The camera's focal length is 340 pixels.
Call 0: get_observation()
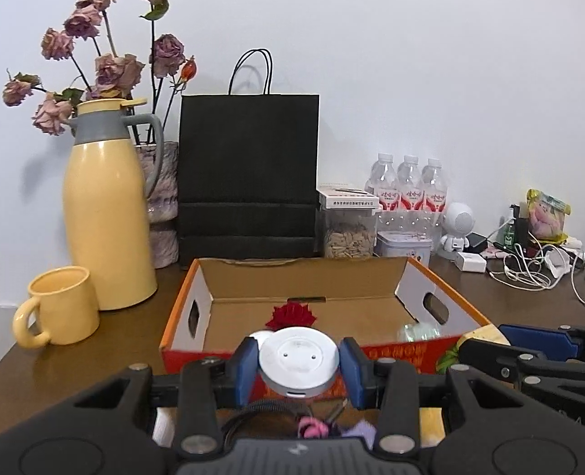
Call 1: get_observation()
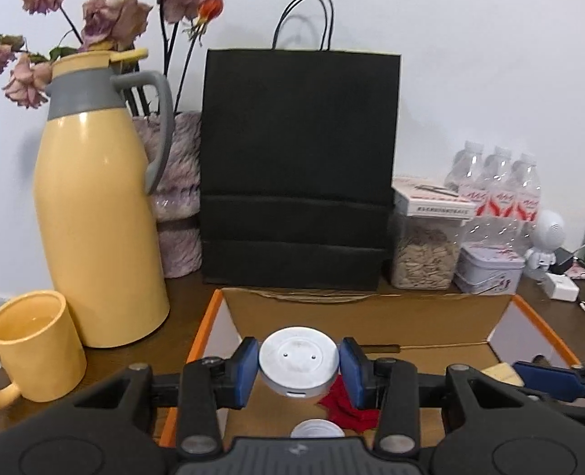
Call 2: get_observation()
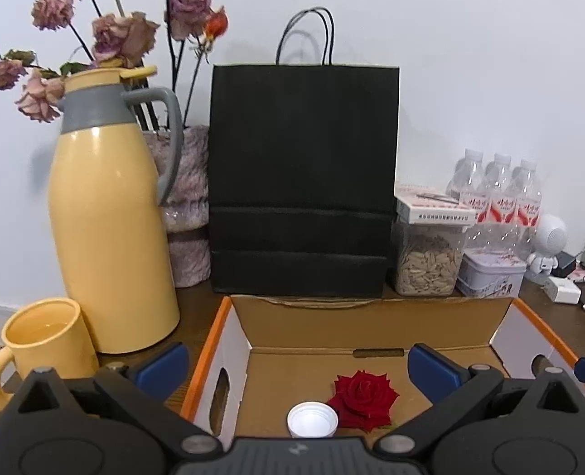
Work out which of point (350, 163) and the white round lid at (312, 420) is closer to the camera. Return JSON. {"estimate": "white round lid at (312, 420)"}
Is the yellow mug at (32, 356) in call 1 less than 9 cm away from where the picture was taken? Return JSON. {"estimate": false}
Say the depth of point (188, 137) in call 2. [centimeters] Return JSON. {"estimate_cm": 42.8}
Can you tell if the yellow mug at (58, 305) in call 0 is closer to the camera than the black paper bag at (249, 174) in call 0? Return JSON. {"estimate": true}
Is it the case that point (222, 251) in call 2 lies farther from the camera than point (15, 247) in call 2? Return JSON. {"estimate": false}
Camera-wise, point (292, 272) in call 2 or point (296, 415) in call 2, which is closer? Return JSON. {"estimate": "point (296, 415) in call 2"}
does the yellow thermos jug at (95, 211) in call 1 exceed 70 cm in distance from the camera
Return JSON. {"estimate": false}
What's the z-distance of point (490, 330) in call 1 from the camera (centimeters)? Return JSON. {"estimate_cm": 33.5}
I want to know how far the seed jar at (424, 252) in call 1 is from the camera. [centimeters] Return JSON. {"estimate_cm": 44.7}
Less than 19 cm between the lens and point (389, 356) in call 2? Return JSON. {"estimate": false}
